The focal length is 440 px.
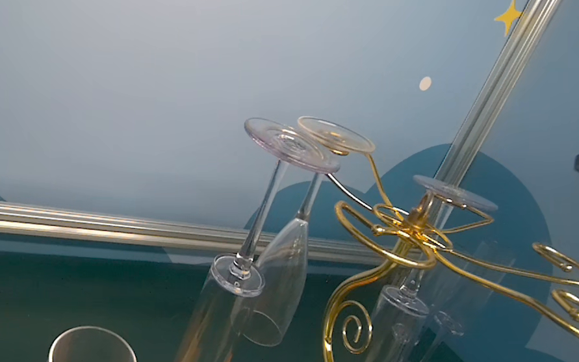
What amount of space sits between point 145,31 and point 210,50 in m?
0.099

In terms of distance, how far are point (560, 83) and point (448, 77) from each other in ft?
0.538

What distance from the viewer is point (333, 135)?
0.384 meters

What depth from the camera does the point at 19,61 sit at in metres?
0.467

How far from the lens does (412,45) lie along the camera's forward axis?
0.774 m

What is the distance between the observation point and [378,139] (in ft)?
2.778

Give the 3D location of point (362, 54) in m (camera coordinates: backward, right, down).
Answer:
(-0.733, 0.108, -0.187)

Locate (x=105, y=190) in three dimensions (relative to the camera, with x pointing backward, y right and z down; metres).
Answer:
(-0.612, -0.276, 0.016)

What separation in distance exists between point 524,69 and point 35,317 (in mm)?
878

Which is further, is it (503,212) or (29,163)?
(503,212)

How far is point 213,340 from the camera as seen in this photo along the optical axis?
34.5 cm

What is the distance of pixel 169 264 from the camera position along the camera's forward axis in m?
0.694

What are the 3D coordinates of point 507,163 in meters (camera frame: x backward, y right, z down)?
(-0.893, 0.371, -0.032)

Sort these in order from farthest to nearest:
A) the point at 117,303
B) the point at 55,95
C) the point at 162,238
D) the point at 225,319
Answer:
the point at 162,238
the point at 117,303
the point at 55,95
the point at 225,319

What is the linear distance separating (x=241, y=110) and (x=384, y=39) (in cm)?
25.6

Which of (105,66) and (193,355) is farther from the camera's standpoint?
(105,66)

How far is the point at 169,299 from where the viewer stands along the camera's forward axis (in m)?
0.624

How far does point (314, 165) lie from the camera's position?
290mm

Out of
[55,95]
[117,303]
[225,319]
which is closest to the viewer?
[225,319]

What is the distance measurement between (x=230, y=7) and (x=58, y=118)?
0.270 metres

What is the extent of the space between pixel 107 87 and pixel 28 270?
25.6cm

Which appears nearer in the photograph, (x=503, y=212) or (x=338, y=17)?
(x=338, y=17)

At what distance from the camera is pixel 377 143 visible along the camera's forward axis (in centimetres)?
85.0
